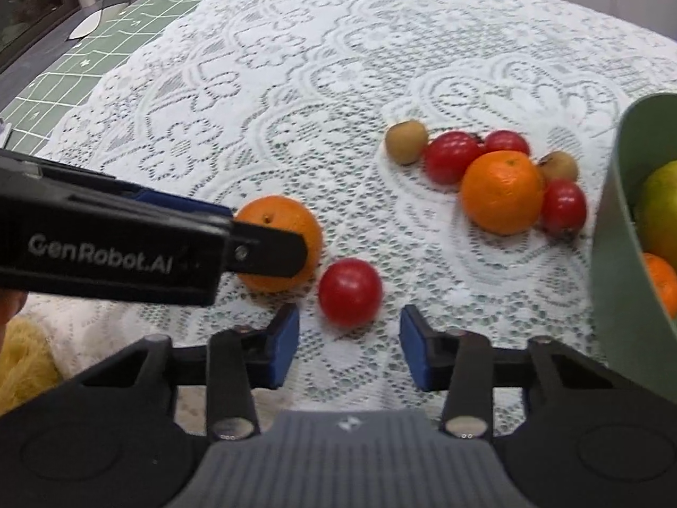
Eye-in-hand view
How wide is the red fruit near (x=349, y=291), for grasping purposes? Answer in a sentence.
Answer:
I'd say 3.0 cm.
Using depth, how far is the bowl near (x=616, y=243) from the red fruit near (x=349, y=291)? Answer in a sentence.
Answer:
I get 11.2 cm.
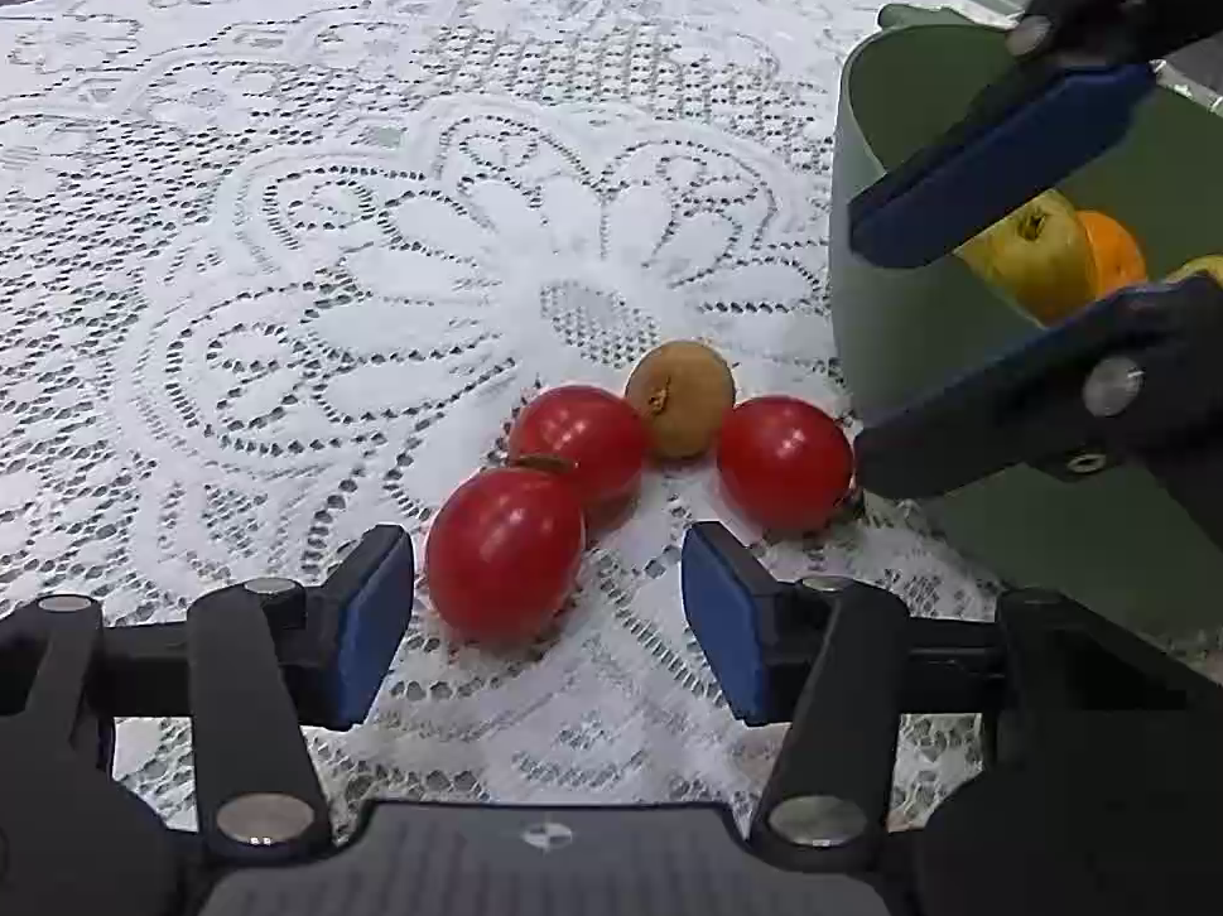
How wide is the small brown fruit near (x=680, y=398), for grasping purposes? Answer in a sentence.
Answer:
I'd say 2.3 cm.
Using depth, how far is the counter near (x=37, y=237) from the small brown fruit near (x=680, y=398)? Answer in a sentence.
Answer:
I get 19.6 cm.
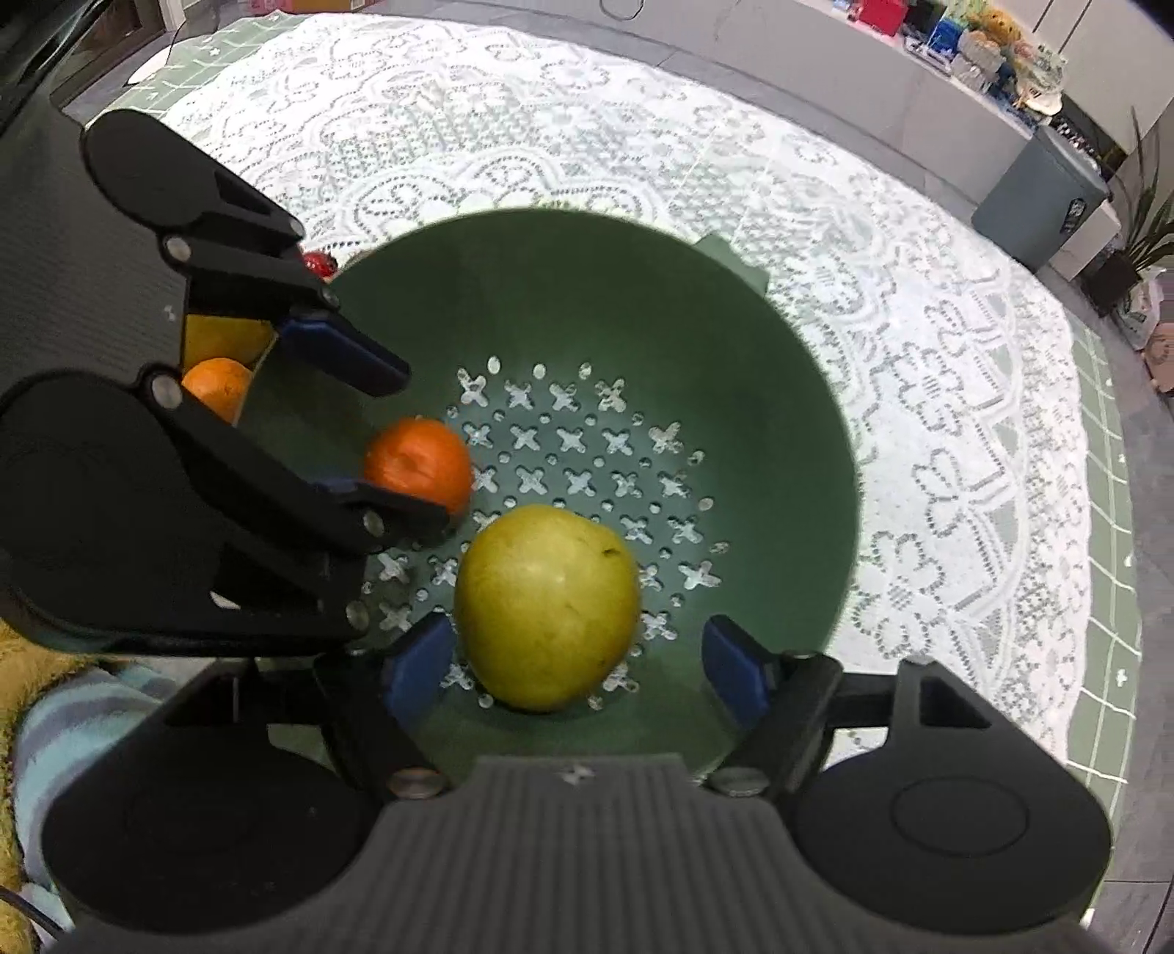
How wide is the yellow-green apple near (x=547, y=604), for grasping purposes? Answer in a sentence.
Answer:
I'd say 5.3 cm.
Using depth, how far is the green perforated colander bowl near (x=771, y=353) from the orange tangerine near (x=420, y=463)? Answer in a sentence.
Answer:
I get 13.1 cm.
